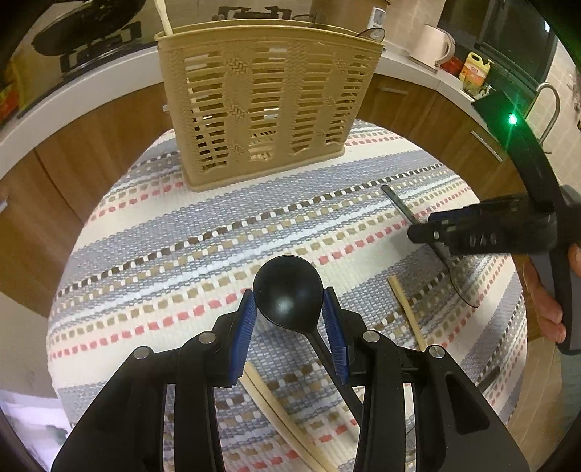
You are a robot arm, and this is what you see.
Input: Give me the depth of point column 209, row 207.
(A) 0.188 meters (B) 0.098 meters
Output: (A) 0.188 meters
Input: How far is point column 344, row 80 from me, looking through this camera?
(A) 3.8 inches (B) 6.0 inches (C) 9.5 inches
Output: (B) 6.0 inches
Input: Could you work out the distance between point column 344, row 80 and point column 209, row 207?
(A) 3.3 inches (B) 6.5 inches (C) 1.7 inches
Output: (B) 6.5 inches
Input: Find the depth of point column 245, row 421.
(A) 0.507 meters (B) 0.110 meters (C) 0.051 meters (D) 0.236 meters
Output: (B) 0.110 meters
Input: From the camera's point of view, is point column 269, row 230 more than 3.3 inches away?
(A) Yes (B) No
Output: (A) Yes
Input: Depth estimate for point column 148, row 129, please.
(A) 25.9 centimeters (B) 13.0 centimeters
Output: (A) 25.9 centimeters
